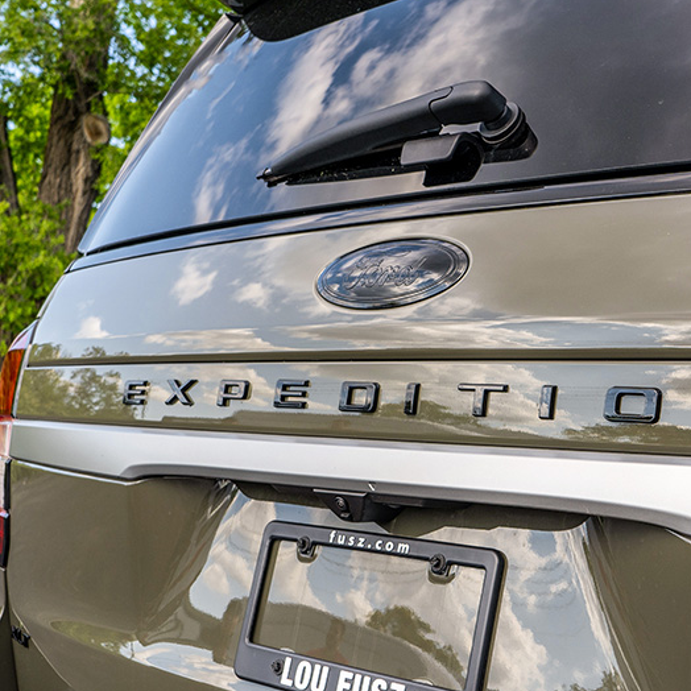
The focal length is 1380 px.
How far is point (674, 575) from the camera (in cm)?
138.1
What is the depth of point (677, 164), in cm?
150.9
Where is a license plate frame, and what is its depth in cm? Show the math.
Pixel: (394, 689)
Edges: (248, 603), (488, 657)
Apparent size = √((488 − 248)² + (657 − 603)²) = 246 px
Real size ≈ 27.2 cm
Depth = focal length × real size ÷ apparent size = 1380 × 27.2 ÷ 246 = 152.6 cm
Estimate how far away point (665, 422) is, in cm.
139.5
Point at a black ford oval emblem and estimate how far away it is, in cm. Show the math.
Pixel: (392, 273)
Edges: (317, 286), (468, 259)
Apparent size = √((468 − 317)² + (286 − 259)²) = 153 px
Real size ≈ 18.1 cm
Depth = focal length × real size ÷ apparent size = 1380 × 18.1 ÷ 153 = 163.3 cm
